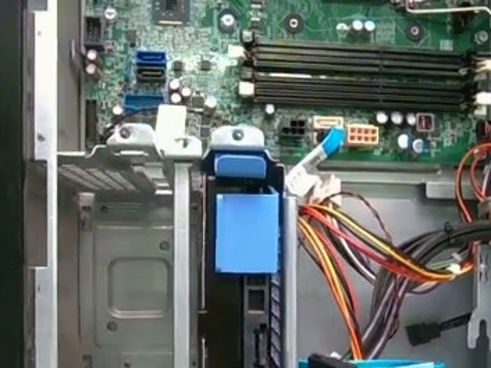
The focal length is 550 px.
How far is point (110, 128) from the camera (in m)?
0.303
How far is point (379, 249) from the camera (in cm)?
26.6
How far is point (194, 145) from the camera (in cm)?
17.6
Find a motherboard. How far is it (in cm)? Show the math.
Pixel: (256, 15)
Edges: (84, 34), (490, 34)
Apparent span = 490 - 84 = 406 px
Physical span ≈ 24.0 cm
Distance = focal length · physical span / apparent span = 550 · 24.0 / 406 = 32.5 cm
